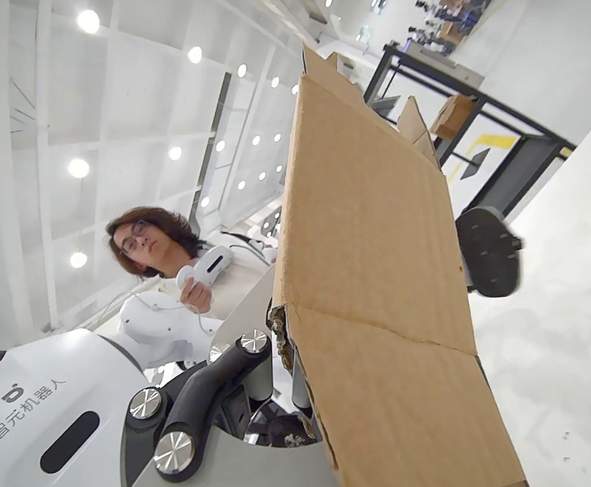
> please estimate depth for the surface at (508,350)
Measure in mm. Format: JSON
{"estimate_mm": 333}
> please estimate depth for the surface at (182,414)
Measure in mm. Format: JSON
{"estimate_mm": 63}
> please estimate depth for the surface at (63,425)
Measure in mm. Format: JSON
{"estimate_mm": 278}
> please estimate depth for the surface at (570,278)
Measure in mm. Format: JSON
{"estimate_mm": 298}
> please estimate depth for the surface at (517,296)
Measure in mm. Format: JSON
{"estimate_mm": 366}
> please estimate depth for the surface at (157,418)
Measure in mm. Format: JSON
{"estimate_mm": 67}
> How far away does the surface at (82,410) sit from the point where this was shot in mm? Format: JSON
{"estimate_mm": 298}
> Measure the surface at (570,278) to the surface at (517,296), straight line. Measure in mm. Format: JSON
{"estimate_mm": 76}
